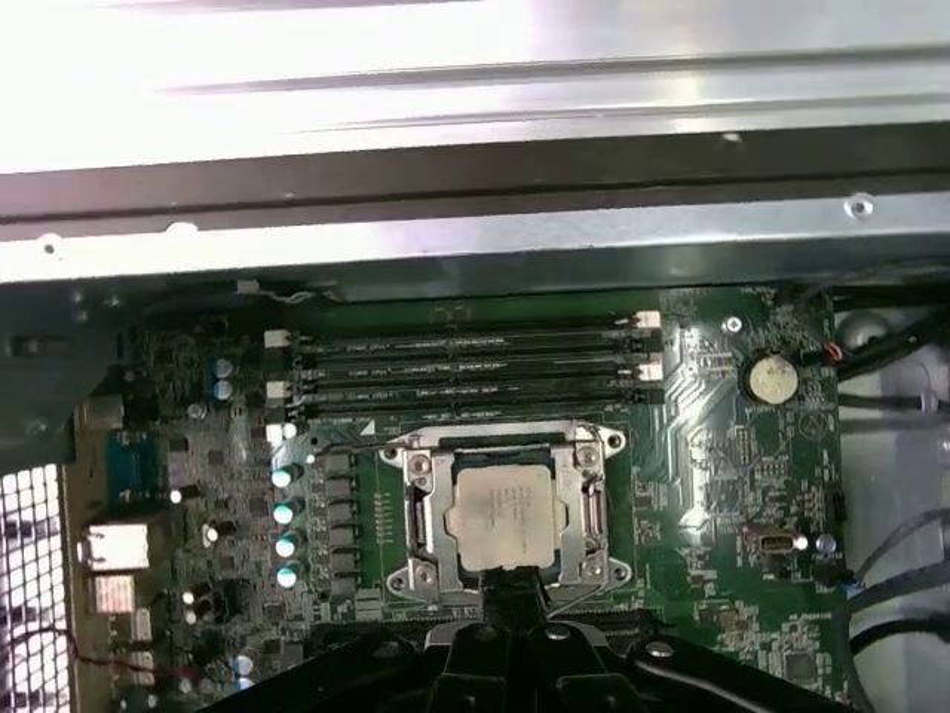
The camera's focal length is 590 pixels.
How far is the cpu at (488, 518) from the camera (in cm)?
24.0
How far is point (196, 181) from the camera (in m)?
0.098
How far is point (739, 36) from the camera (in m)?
0.267
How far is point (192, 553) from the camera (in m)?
0.249
